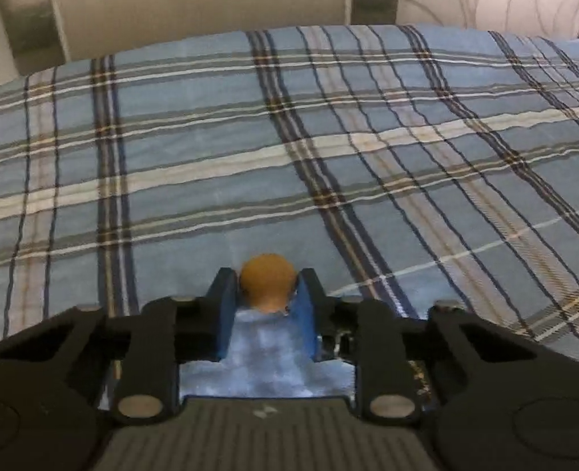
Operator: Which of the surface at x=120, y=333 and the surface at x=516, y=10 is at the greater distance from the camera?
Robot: I'd go with the surface at x=516, y=10.
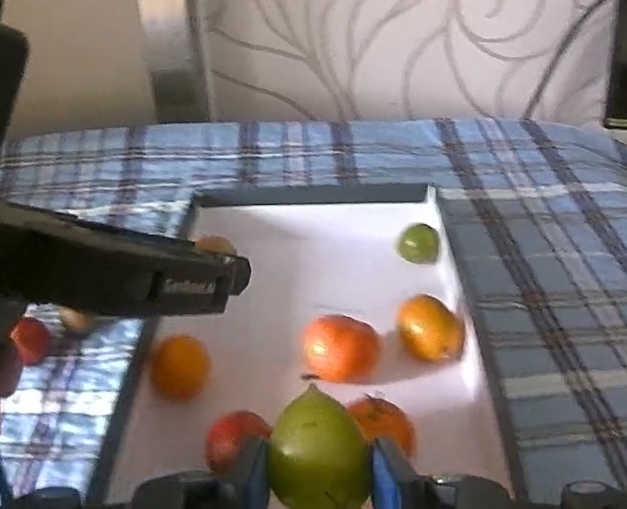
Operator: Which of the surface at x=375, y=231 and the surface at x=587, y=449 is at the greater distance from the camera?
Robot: I'd go with the surface at x=375, y=231.
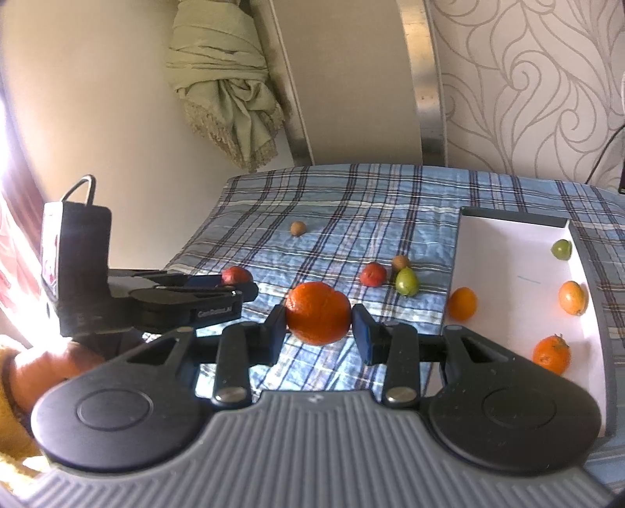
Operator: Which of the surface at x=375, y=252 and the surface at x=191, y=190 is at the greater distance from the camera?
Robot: I'd go with the surface at x=191, y=190.
